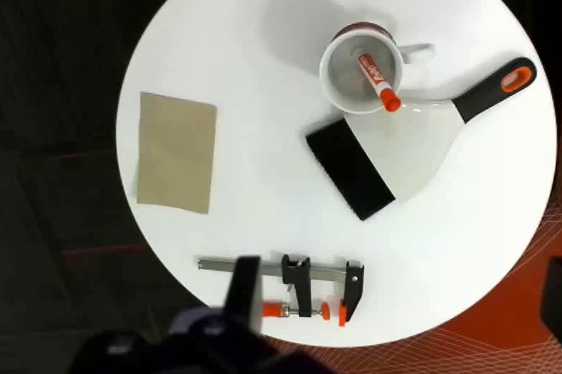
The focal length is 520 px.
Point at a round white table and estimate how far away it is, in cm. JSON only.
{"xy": [270, 151], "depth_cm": 71.8}
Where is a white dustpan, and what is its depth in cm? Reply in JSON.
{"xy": [412, 151], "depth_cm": 69.0}
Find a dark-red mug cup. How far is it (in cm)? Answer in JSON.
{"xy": [345, 87], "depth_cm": 65.9}
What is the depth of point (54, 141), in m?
1.457
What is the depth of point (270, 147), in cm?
71.6
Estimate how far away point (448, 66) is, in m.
0.655
